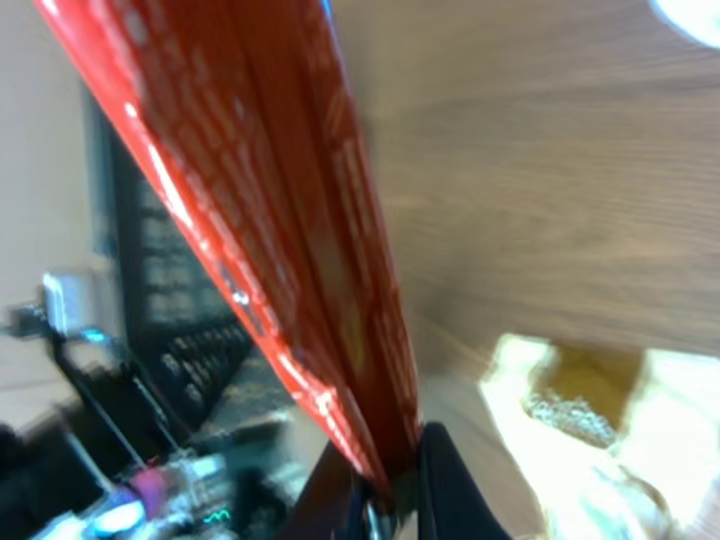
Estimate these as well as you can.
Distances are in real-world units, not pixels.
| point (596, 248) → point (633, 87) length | 9.7 centimetres |
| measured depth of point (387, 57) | 53.0 centimetres |
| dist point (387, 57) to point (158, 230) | 29.9 centimetres |
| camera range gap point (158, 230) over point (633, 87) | 19.1 centimetres |
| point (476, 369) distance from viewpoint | 42.2 centimetres |
